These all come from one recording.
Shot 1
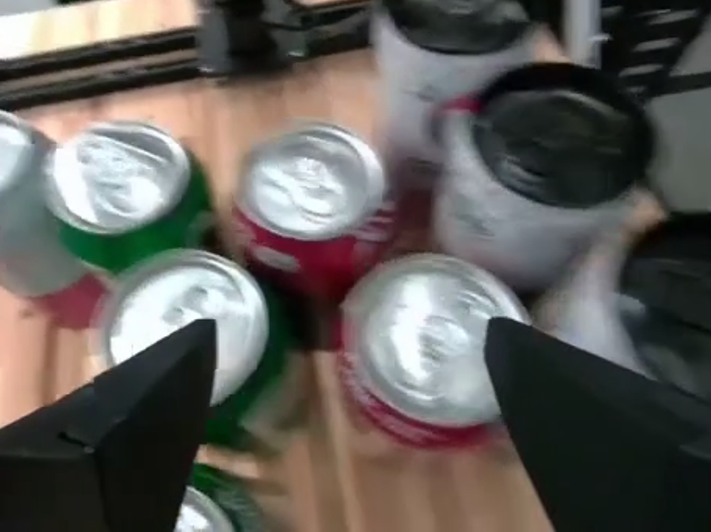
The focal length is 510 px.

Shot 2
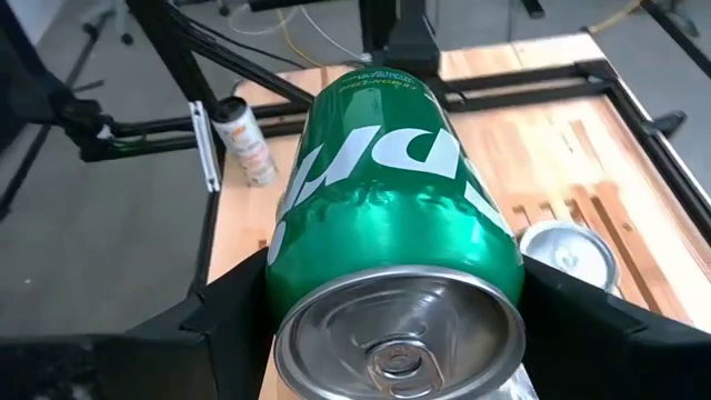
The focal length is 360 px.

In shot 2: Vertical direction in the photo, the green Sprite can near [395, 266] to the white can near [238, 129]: up.
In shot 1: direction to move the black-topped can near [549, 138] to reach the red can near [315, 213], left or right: left
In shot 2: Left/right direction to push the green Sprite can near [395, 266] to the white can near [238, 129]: left.
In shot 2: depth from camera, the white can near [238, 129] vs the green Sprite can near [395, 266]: farther
